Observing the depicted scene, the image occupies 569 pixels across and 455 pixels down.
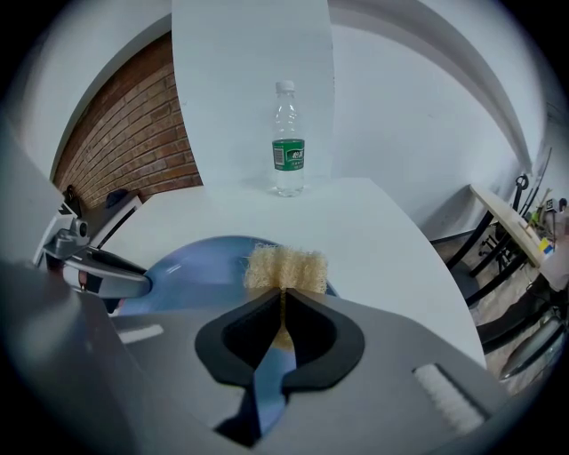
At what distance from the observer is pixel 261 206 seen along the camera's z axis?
0.925ft

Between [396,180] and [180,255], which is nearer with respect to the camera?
[180,255]

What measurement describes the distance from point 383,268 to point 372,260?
18 mm

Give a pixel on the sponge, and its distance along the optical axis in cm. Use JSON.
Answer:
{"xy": [285, 267], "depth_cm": 11.6}

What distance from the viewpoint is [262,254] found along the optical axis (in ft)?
0.42

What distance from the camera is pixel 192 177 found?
1.895 ft

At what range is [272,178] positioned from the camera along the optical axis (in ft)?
1.28

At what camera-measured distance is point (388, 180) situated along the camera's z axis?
21.98 inches

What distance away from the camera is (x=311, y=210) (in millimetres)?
260

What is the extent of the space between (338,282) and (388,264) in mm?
82

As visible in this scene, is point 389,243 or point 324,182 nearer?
point 389,243

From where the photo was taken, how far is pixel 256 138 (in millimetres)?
320

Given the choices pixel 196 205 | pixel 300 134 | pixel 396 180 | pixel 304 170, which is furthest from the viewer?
pixel 396 180

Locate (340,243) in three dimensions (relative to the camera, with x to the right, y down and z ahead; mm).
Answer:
(85, 31, 192)

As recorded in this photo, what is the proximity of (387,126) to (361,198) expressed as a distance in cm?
44.7

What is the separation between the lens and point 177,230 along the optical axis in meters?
0.24

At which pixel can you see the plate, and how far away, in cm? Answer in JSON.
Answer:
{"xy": [190, 262], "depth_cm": 14.8}

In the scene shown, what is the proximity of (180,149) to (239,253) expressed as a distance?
656 mm

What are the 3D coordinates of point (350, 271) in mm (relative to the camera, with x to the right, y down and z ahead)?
(86, 63, 156)
